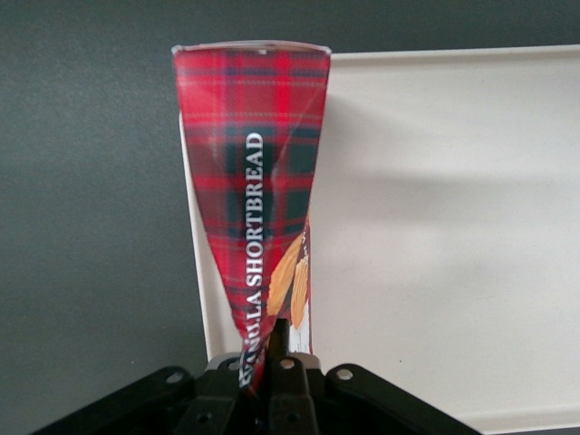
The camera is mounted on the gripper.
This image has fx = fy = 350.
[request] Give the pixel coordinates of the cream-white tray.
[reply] column 445, row 236
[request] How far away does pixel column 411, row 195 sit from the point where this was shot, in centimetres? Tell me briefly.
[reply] Relative to the camera, pixel column 411, row 195 sits at a depth of 23cm.
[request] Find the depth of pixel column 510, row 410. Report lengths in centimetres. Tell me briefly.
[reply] From where the picture was taken, pixel column 510, row 410 is about 27cm away.
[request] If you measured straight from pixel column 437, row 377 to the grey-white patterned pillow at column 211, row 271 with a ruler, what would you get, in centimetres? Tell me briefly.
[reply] I'd need a view that shows the grey-white patterned pillow, and this one doesn't.
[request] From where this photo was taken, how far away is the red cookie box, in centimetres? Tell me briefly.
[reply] The estimated depth of the red cookie box from the camera is 9cm.
